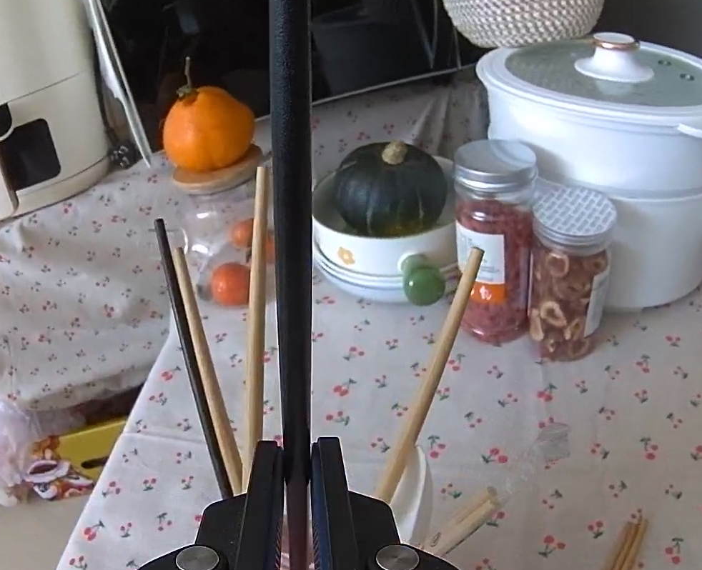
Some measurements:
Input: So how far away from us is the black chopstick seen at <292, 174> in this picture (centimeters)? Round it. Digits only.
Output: 7
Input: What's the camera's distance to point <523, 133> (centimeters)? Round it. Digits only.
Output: 37
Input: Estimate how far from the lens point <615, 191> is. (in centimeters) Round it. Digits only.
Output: 34
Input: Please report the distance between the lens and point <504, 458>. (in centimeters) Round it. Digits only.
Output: 33
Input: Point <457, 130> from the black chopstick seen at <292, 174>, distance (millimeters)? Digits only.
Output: 662
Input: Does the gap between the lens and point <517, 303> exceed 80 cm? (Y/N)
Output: N
